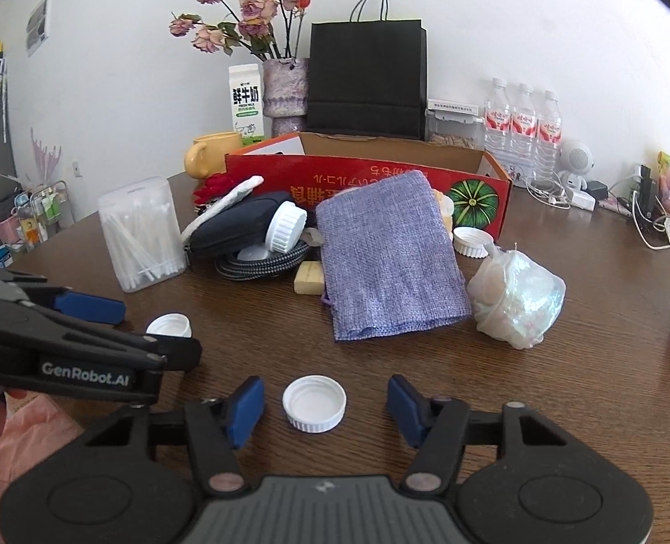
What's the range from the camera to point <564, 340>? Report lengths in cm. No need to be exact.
Approx. 20 cm.
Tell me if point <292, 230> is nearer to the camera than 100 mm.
No.
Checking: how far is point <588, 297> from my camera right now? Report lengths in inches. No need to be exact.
Approx. 10 in.
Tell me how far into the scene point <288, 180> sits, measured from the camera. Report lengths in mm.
Approx. 368 mm.
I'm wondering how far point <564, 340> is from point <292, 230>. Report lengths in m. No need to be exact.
Approx. 0.21 m.
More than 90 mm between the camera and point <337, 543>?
No.
